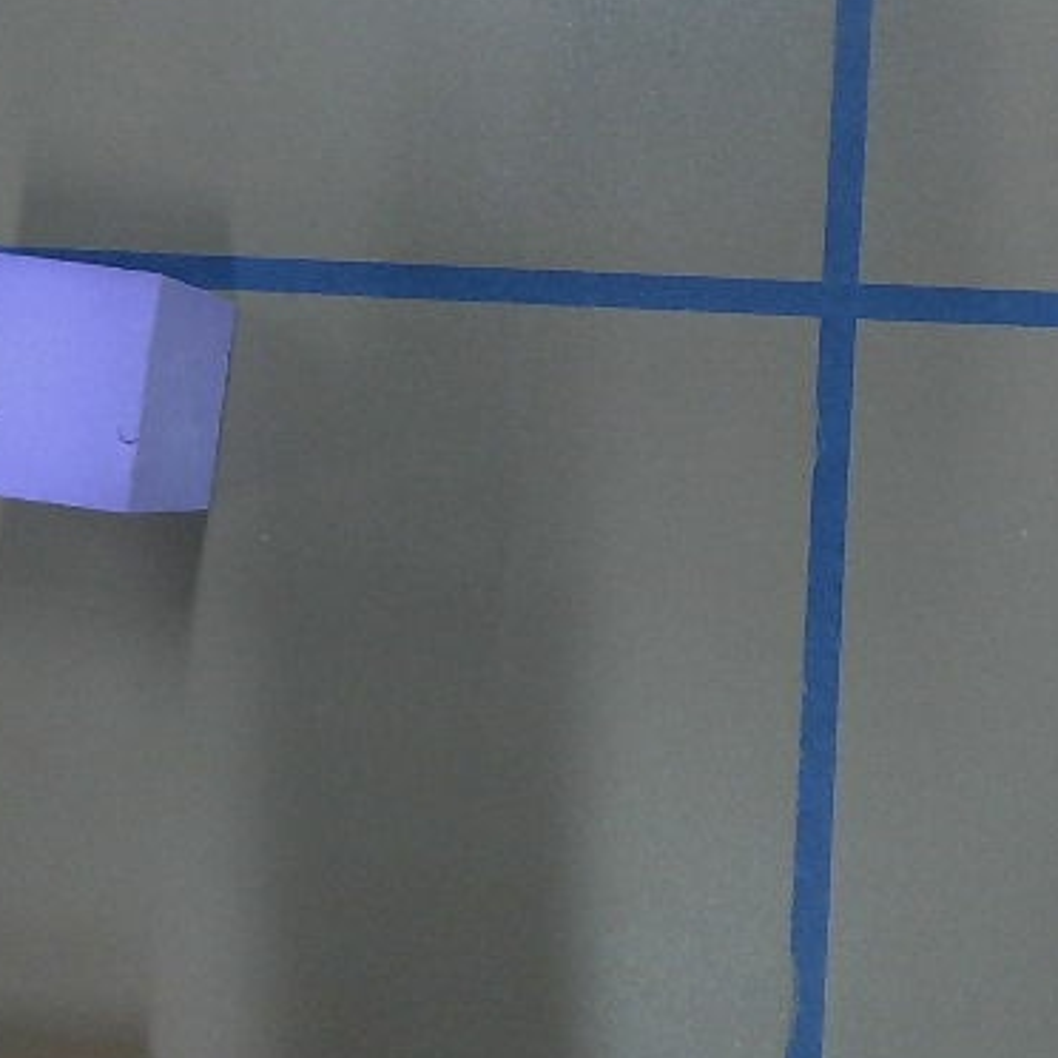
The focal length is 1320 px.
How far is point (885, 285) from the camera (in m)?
0.374
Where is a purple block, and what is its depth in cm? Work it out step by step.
Location: (66, 379)
Edges: (51, 500), (82, 266)
Apparent span = √((82 − 51)² + (500 − 266)²) = 236 px
Physical span ≈ 5.9 cm
Depth = focal length × physical span ÷ apparent span = 1320 × 5.9 ÷ 236 = 33.0 cm
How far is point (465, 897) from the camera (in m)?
0.371
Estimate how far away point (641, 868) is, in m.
0.368
